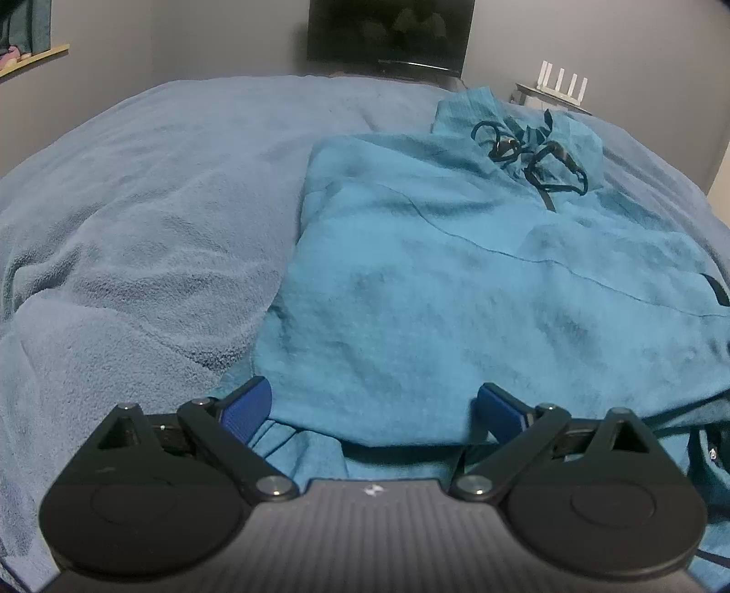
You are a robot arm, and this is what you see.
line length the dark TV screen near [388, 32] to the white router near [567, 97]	1080 mm
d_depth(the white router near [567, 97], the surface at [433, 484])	1448 mm
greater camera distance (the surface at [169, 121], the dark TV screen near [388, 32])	the dark TV screen near [388, 32]
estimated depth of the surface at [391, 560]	42 mm
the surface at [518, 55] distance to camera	1454 mm
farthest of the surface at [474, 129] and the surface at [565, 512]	the surface at [474, 129]
